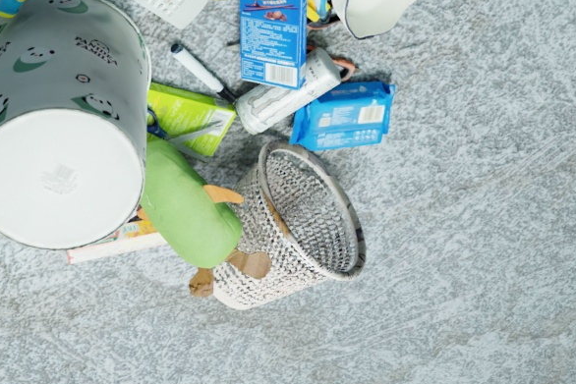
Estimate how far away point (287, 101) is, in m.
1.215
